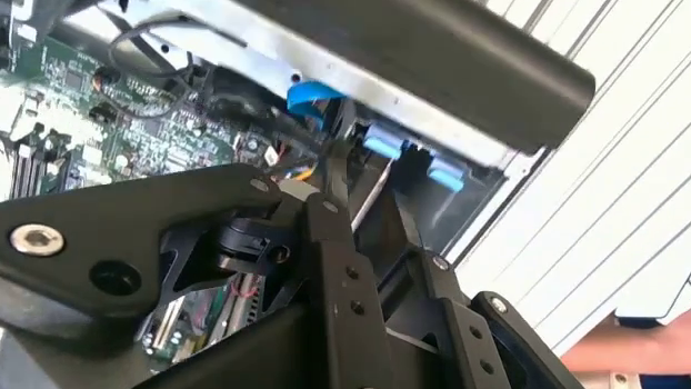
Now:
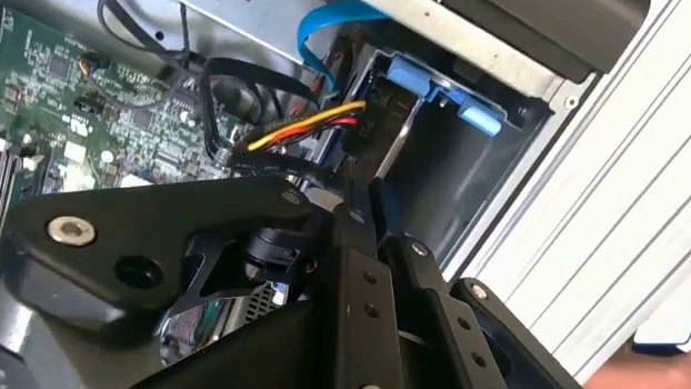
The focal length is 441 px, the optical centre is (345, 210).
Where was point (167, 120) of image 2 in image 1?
[174, 128]
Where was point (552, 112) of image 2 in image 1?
[507, 178]
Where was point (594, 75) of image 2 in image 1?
[544, 148]
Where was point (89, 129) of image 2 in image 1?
[104, 135]
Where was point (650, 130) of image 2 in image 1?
[634, 136]
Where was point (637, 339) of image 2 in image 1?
[618, 313]
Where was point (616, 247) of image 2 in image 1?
[595, 240]
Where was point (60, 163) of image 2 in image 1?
[79, 165]
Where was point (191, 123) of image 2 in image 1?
[197, 132]
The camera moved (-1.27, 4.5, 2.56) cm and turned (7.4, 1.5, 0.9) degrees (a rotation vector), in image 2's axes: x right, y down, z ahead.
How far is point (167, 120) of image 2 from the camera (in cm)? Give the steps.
Match in image 1: (174, 128)
Lens distortion: small
Corrected for the turn = (174, 128) rotated by (-7.4, -1.5, -0.9) degrees = (162, 188)
Shift in y = 188 - 120 = 68 px
Pixels from centre = 188 - 210 = -22 px
Depth = (focal length * move down - pixels from centre * move ahead) / shift = (441 * 4.5 - (-22) * 2.56) / 68 = (1984.5 - (-56.32)) / 68 = 2040.82 / 68 = 30.0 cm
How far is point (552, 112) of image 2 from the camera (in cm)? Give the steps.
Match in image 1: (507, 178)
Lens distortion: small
Corrected for the turn = (507, 178) rotated by (-7.4, -1.5, -0.9) degrees = (494, 233)
Shift in y = 233 - 112 = 121 px
Pixels from centre = 233 - 210 = 23 px
Depth = (focal length * move down - pixels from centre * move ahead) / shift = (441 * 4.5 - 23 * 2.56) / 121 = (1984.5 - 58.88) / 121 = 1925.62 / 121 = 15.9 cm
